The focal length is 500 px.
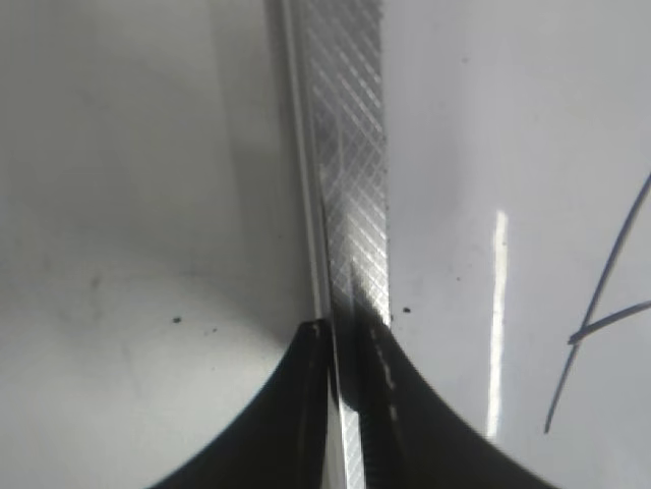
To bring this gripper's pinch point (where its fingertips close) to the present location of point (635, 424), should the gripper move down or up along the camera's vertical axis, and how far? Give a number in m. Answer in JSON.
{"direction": "down", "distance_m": 0.029}

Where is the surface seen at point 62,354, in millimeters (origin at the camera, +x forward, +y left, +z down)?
(108, 56, 27)

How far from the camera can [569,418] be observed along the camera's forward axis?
0.154 metres

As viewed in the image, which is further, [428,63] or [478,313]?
[478,313]

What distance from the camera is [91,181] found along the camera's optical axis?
9.8 centimetres

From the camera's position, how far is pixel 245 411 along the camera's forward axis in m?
0.082

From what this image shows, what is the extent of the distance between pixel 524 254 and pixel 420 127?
0.150 feet

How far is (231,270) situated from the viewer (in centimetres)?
11.2

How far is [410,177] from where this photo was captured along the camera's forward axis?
11.1cm

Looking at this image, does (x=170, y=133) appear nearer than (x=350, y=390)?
Yes

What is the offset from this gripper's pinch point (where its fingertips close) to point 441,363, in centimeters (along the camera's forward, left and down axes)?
(1.2, -2.8, 0.0)

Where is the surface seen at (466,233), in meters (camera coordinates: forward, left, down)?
(0.120, -0.034, 0.001)

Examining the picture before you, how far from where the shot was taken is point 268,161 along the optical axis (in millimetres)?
105

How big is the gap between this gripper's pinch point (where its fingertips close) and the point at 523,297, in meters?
0.054

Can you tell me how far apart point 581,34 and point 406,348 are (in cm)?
8.3

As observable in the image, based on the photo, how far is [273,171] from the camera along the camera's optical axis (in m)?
0.106

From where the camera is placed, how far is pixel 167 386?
118 mm

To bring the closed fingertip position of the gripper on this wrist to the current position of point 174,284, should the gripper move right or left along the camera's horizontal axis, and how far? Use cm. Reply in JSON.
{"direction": "left", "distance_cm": 3.6}

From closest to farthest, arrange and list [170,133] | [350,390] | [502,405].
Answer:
[170,133]
[350,390]
[502,405]

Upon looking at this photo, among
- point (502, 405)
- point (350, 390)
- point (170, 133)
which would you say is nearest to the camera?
point (170, 133)

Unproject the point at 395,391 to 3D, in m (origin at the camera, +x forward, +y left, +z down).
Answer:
(0.087, -0.012, 0.028)

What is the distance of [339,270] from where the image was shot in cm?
10.8

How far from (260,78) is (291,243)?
0.119 ft

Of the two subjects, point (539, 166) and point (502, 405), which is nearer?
point (539, 166)

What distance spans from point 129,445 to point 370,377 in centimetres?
6.6

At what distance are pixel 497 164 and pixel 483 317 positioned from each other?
0.041m
